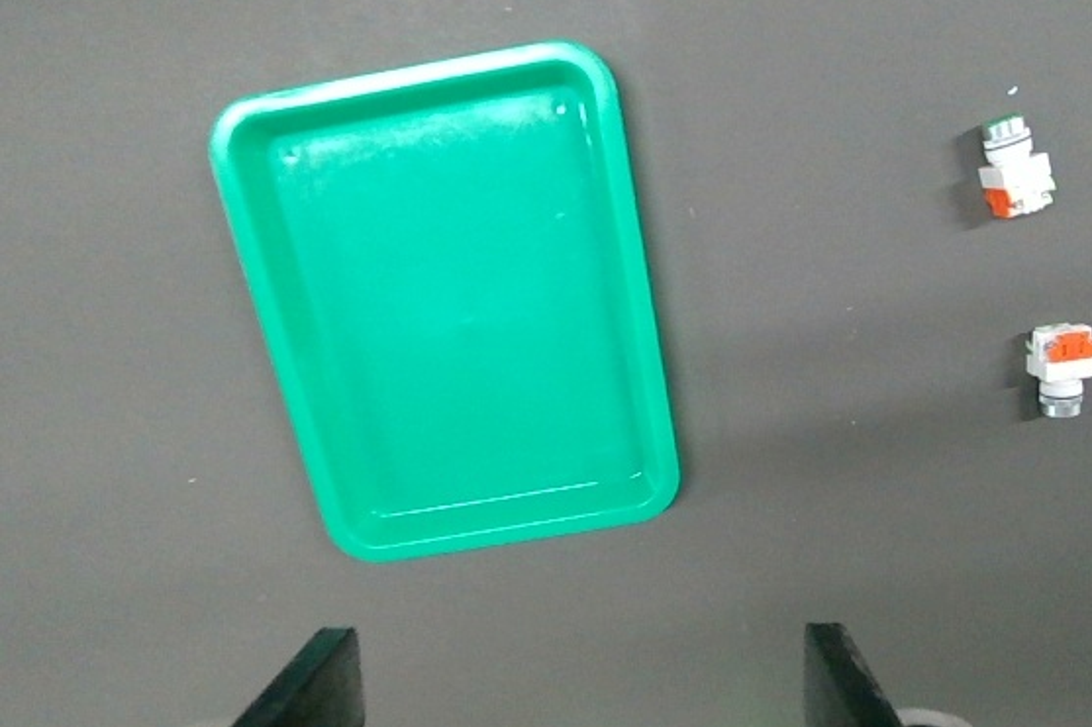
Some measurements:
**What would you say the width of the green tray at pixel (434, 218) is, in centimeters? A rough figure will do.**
Around 26 cm, I'd say.

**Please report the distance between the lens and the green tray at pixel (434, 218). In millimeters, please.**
Roughly 522 mm from the viewpoint.

